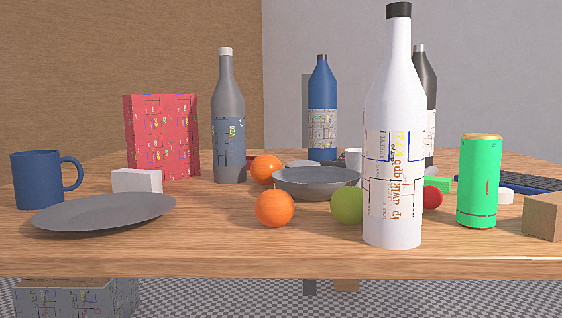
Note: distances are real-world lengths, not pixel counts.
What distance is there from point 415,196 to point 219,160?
19.19 inches

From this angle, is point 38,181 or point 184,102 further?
point 184,102

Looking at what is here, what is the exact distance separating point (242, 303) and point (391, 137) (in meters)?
1.78

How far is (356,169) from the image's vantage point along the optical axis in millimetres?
779

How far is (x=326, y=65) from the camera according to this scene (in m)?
1.09

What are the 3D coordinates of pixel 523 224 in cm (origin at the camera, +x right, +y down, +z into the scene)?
(33.7, 9.1, 52.3)

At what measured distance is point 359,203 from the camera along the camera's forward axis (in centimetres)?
54.3

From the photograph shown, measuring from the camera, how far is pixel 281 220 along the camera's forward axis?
543 mm

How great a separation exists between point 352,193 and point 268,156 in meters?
0.30

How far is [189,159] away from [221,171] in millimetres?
122

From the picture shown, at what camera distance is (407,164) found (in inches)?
17.93

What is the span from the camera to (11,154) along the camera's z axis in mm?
675

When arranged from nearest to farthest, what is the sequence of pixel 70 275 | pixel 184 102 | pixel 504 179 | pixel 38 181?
pixel 70 275
pixel 38 181
pixel 504 179
pixel 184 102

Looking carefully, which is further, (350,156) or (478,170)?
(350,156)

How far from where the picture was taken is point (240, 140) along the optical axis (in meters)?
0.84

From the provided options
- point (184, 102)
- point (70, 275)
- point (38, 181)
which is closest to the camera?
point (70, 275)

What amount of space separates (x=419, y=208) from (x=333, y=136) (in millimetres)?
650

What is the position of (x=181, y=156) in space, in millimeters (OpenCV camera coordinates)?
(-239, -7, 909)

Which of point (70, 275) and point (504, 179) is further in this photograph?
point (504, 179)

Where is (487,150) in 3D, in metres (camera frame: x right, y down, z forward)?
(0.282, -0.011, 0.516)

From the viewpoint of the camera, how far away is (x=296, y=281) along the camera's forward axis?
223.7 centimetres

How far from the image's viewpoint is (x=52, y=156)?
68.2 cm

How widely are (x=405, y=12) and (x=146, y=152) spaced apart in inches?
24.68
